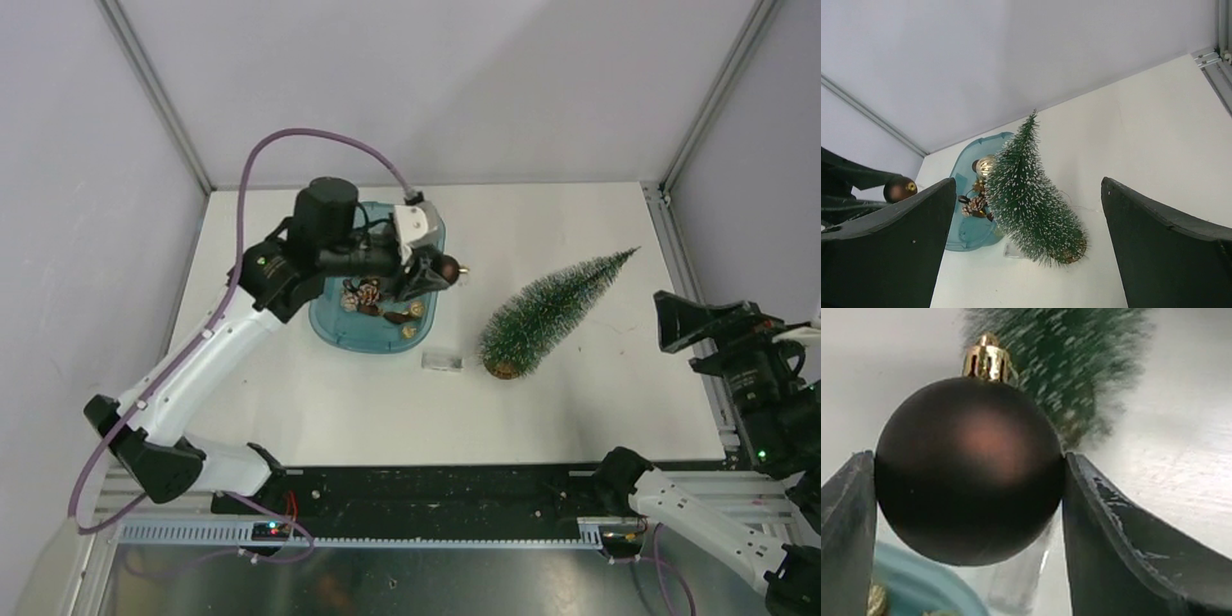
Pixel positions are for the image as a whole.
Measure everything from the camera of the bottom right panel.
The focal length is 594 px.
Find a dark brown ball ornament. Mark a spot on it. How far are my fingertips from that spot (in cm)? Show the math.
Where the fingertips would meet: at (973, 466), depth ~ 14.9 cm
Dark brown ball ornament: at (970, 469), depth ~ 13.0 cm
Forward = object depth - fingertip depth = 13.0 - 14.9 = -1.9 cm
Right of the fingertips ~ 0.0 cm
Down from the fingertips ~ -0.2 cm
Distance = sqrt(forward**2 + right**2 + down**2) = sqrt((-1.9)**2 + 0.0**2 + (-0.2)**2) = 1.9 cm
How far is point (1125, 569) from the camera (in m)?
0.081
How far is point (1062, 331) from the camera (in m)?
0.330
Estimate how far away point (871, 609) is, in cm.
45.3
